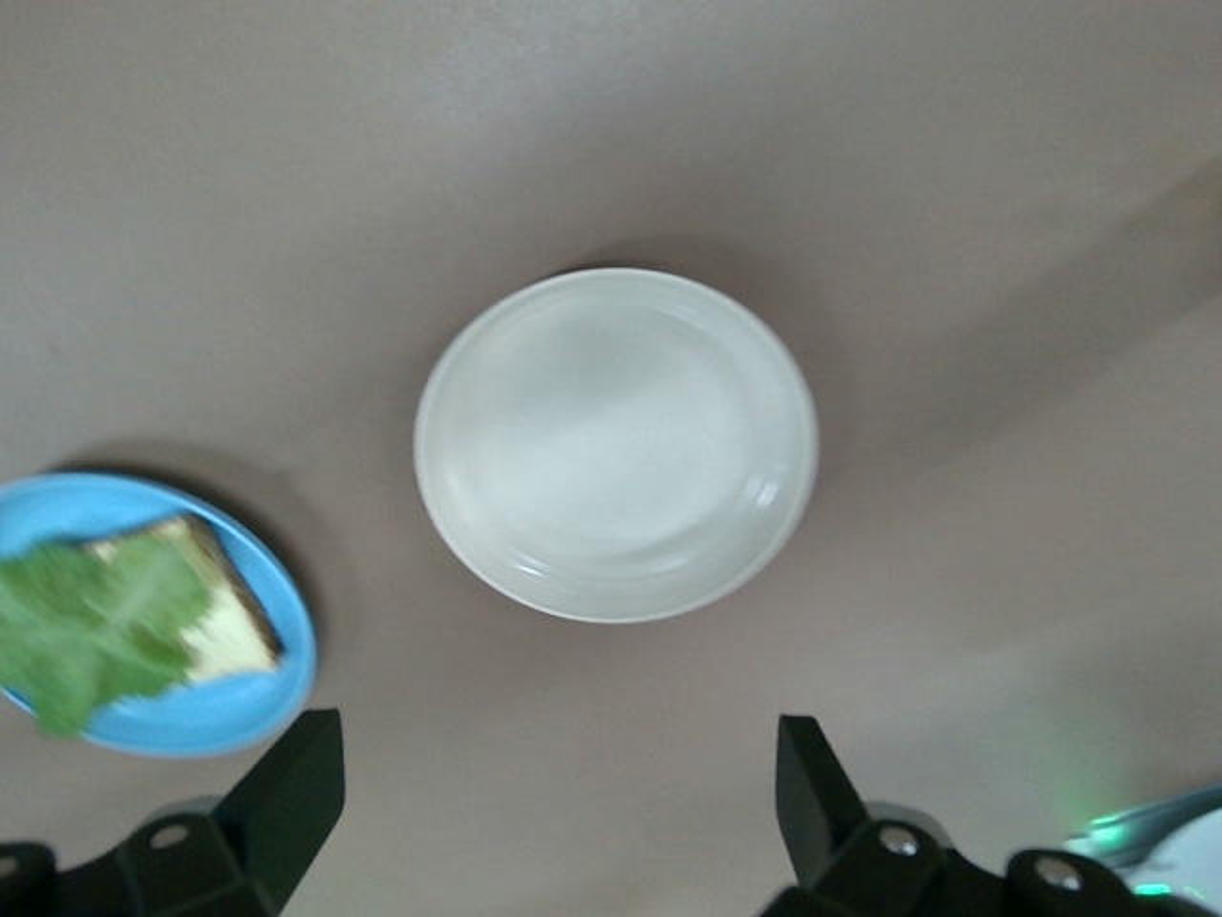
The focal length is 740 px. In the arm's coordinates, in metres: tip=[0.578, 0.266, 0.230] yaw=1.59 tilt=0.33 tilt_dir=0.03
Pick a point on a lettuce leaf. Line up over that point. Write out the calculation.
Lettuce leaf: pixel (90, 625)
Spot straight below the gripper: (586, 379)
Gap right in the image ≈ -0.275 m
Gap up in the image ≈ -0.127 m
Image right, in the arm's axes = (cos(yaw), sin(yaw)) = (cos(1.59), sin(1.59)) = (-0.019, 1.000)
Image up, in the arm's axes = (-sin(yaw), cos(yaw)) = (-1.000, -0.019)
Move = gap right × image right + gap up × image up = -0.275 × (-0.019, 1.000) + (-0.127) × (-1.000, -0.019) = (0.132, -0.273) m
New position = tip + move = (0.578, 0.266) + (0.132, -0.273) = (0.710, -0.007) m
Length of the move = √(0.132² + (-0.273)²) = 0.303 m
Already lined up (within 0.02 m)? 0.303 ≥ 0.02, so no
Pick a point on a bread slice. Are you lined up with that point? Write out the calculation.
Bread slice: pixel (235, 640)
Spot straight below the gripper: (586, 379)
Gap right in the image ≈ -0.208 m
Gap up in the image ≈ -0.151 m
Image right, in the arm's axes = (cos(yaw), sin(yaw)) = (cos(1.59), sin(1.59)) = (-0.019, 1.000)
Image up, in the arm's axes = (-sin(yaw), cos(yaw)) = (-1.000, -0.019)
Move = gap right × image right + gap up × image up = -0.208 × (-0.019, 1.000) + (-0.151) × (-1.000, -0.019) = (0.155, -0.205) m
New position = tip + move = (0.578, 0.266) + (0.155, -0.205) = (0.733, 0.061) m
Length of the move = √(0.155² + (-0.205)²) = 0.257 m
Lined up (within 0.02 m)? 0.257 ≥ 0.02, so no
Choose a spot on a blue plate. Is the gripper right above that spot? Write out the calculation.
Blue plate: pixel (214, 717)
Spot straight below the gripper: (586, 379)
Gap right in the image ≈ -0.240 m
Gap up in the image ≈ -0.215 m
Image right, in the arm's axes = (cos(yaw), sin(yaw)) = (cos(1.59), sin(1.59)) = (-0.019, 1.000)
Image up, in the arm's axes = (-sin(yaw), cos(yaw)) = (-1.000, -0.019)
Move = gap right × image right + gap up × image up = -0.240 × (-0.019, 1.000) + (-0.215) × (-1.000, -0.019) = (0.220, -0.236) m
New position = tip + move = (0.578, 0.266) + (0.220, -0.236) = (0.798, 0.030) m
Length of the move = √(0.220² + (-0.236)²) = 0.323 m
Lined up (within 0.02 m)? 0.323 ≥ 0.02, so no
